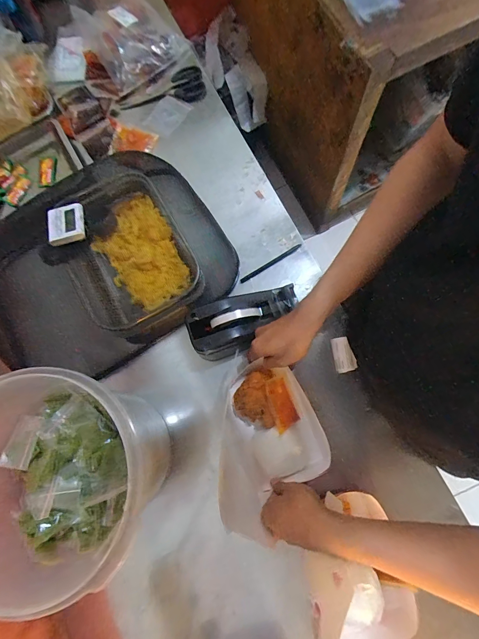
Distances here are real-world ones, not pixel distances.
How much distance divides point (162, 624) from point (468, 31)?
1.542m

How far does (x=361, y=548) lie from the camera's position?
0.336 metres

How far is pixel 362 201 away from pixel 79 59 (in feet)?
3.524

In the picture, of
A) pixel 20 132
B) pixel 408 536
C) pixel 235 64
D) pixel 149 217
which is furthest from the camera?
pixel 235 64

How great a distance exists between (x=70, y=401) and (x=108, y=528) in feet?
0.591

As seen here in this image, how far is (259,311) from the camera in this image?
520 mm

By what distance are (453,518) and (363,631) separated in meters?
0.207

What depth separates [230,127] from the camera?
718 millimetres

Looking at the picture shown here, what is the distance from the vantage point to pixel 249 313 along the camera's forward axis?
51.3 centimetres

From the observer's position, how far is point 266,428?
54.0 centimetres

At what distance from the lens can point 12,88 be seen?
2.085 ft

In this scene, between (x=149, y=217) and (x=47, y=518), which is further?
(x=149, y=217)

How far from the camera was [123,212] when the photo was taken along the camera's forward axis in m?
0.659

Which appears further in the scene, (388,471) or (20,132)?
(20,132)

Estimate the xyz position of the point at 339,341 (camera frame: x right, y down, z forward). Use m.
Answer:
(0.173, 0.039, 0.575)

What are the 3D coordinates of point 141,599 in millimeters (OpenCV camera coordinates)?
(-228, 649, 767)

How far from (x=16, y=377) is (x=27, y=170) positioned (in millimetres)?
553

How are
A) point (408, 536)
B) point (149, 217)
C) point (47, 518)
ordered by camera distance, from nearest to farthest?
point (408, 536), point (47, 518), point (149, 217)

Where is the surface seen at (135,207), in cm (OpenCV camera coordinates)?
(-20.4, -21.9, 65.2)

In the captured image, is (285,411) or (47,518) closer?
(47,518)

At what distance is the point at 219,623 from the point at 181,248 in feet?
3.013

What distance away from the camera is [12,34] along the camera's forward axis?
2.283 feet

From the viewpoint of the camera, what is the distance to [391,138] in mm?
1211
